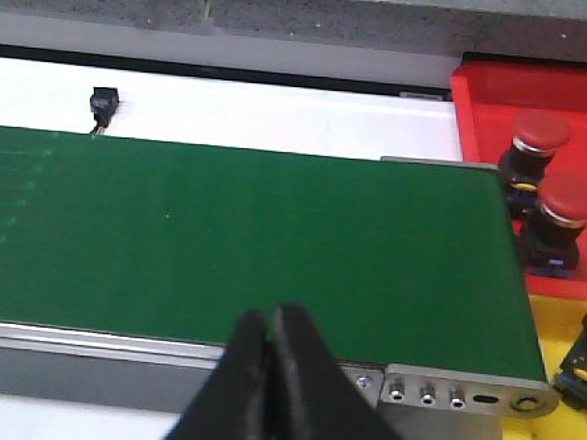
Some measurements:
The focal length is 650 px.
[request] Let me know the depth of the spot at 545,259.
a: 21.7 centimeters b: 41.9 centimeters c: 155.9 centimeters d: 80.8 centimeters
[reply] b: 41.9 centimeters
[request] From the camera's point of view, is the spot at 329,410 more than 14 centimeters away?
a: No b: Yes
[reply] a: No
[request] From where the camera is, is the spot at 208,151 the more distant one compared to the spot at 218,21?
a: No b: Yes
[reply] a: No
